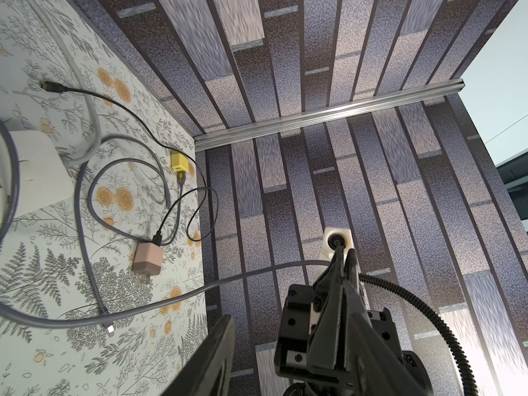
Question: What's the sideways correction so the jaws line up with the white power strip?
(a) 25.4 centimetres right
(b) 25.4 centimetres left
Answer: b

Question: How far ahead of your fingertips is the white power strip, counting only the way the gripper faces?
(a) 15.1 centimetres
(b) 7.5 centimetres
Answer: a

